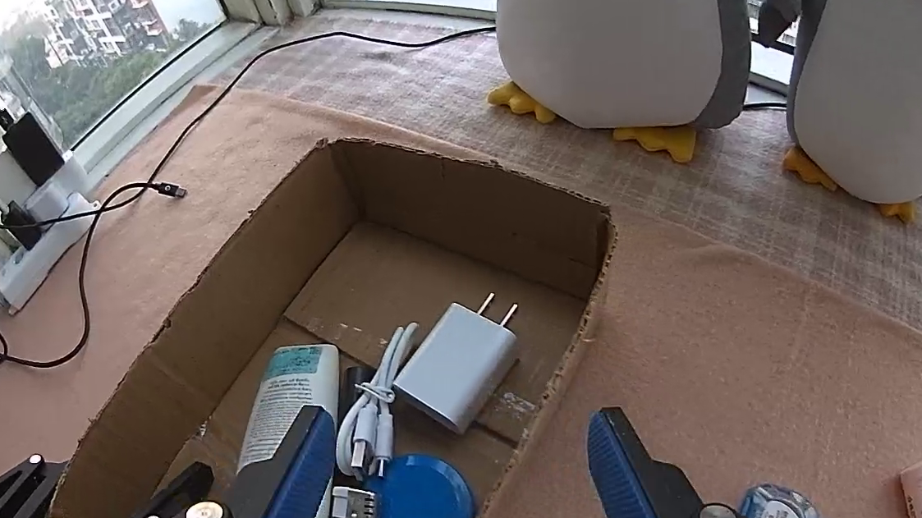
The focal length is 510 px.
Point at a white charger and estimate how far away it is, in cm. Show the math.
Position in the image: (459, 364)
Opposite edges: (424, 412), (491, 319)
Size in the image = sqrt((491 - 424)**2 + (412 - 319)**2) = 115 px
Actual size ~ 4.9 cm
Depth = focal length * actual size / size in the image = 510 * 4.9 / 115 = 21.7 cm
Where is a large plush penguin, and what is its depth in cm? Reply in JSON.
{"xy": [623, 27], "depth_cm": 25.4}
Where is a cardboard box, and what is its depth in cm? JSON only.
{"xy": [373, 235], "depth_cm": 29.4}
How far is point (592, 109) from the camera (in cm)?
30.5
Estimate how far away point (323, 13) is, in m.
0.523
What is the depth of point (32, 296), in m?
0.344
